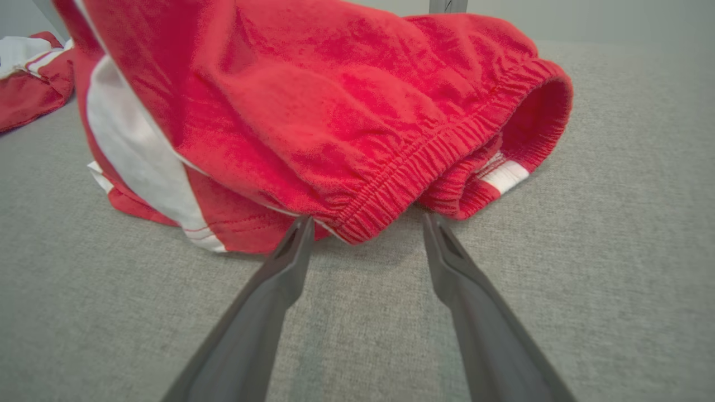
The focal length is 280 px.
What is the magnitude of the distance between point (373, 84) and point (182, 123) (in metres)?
0.083

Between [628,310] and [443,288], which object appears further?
[628,310]

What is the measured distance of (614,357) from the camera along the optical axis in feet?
0.343

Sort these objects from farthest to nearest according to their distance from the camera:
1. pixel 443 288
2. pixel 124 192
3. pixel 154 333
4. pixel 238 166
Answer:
pixel 124 192 > pixel 154 333 > pixel 238 166 > pixel 443 288

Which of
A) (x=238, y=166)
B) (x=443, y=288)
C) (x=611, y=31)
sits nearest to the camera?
(x=443, y=288)

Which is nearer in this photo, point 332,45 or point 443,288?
point 443,288

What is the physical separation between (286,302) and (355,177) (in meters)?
0.052

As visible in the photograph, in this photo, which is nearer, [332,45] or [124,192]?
[332,45]

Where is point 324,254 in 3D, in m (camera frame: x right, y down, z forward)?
(-0.017, 0.028, 0.142)

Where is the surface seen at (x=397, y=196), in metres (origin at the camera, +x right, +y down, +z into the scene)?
(0.016, -0.001, 0.110)

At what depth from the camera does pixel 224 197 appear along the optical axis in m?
0.123

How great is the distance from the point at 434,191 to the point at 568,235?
74mm

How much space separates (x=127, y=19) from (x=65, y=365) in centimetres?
16.3

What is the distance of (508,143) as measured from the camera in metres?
0.161

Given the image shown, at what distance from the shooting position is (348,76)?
13.4 cm

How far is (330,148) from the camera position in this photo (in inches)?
4.17

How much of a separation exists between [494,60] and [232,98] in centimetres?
12.2

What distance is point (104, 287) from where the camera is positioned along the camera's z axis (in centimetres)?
14.7

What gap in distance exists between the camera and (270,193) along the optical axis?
4.18 inches

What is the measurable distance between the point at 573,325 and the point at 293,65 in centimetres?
16.9

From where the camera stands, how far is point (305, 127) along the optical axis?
0.109 metres

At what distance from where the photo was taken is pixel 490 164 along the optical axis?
0.517 feet

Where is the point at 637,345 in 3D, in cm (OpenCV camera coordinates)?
(11.3, 5.9, 10.6)
